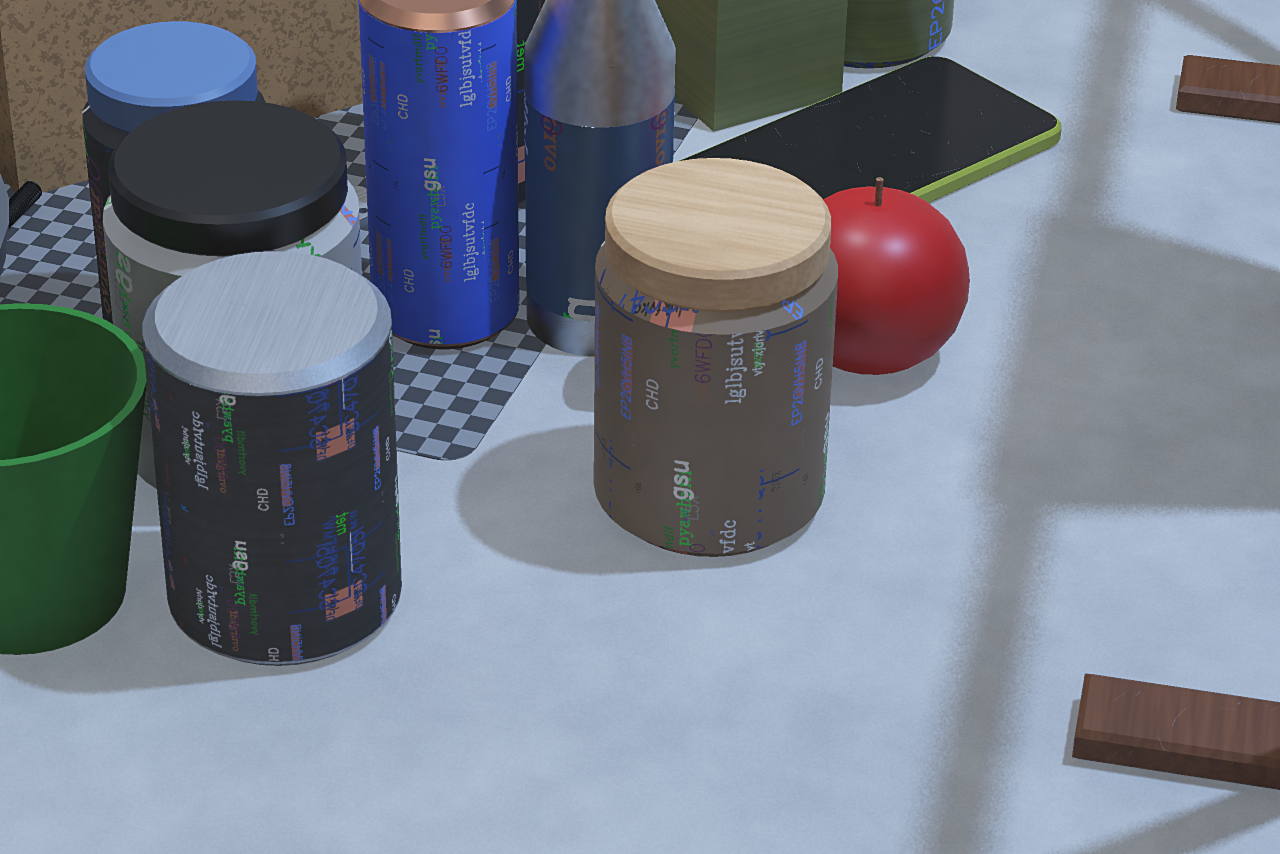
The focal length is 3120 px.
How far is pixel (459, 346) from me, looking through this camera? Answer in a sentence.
The camera is 43.4 inches from pixel (459, 346).
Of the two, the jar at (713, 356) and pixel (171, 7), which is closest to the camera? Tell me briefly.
the jar at (713, 356)
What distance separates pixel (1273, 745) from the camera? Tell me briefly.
Around 36.3 inches.
